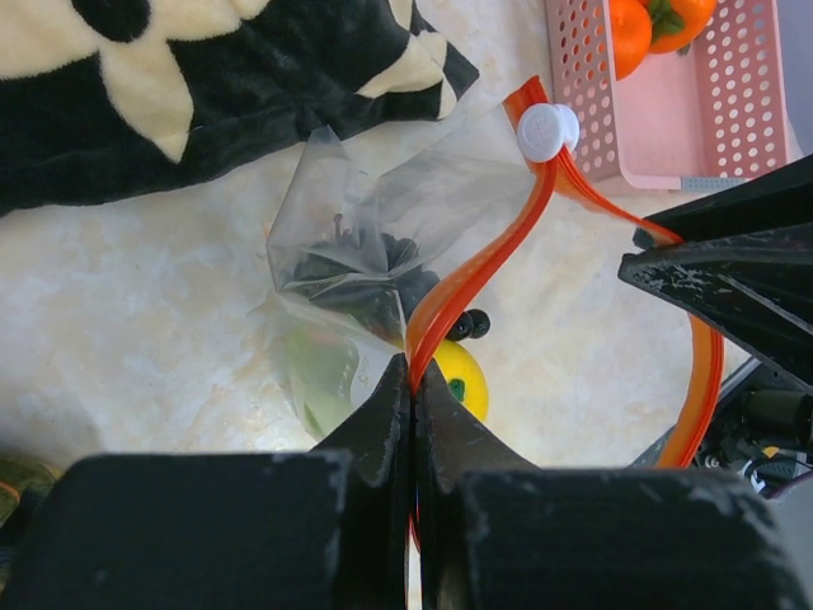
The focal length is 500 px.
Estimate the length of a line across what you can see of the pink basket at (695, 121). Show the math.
Real size ≈ 21.5 cm
Opposite edges: (554, 96), (783, 93)
Size in the image = √((783 − 554)² + (96 − 93)²) = 229 px
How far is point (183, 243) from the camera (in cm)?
35.0
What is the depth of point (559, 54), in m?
0.453
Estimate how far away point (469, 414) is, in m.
0.099
